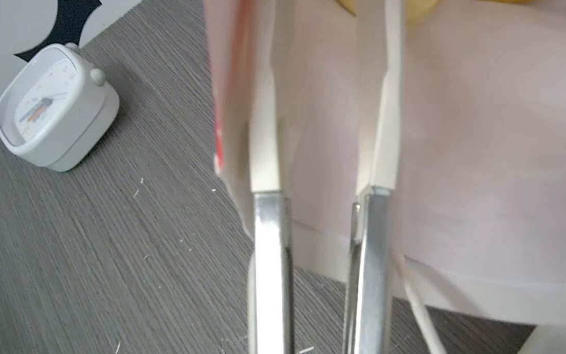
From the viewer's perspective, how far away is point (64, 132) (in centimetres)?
30.7

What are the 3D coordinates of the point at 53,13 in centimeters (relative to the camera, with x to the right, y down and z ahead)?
(-26.9, -18.0, 45.8)

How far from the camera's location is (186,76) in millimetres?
344

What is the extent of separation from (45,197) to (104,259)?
9.7 cm

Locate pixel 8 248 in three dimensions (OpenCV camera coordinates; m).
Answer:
(-0.225, 0.057, 0.309)

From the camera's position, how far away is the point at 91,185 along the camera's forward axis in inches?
12.34

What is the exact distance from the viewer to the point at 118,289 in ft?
0.839

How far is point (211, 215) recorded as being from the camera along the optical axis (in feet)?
0.857

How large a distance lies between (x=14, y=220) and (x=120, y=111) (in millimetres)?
124

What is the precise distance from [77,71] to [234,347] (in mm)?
252

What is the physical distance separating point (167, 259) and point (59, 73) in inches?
7.62

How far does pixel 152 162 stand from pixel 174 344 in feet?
0.472

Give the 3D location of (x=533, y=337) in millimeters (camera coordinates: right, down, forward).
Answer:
(127, 76, 156)

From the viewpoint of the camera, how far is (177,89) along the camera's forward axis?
1.112 feet

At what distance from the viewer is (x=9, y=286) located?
0.947 ft

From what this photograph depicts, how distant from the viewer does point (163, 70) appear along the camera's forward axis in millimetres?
359

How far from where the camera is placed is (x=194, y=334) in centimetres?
22.1
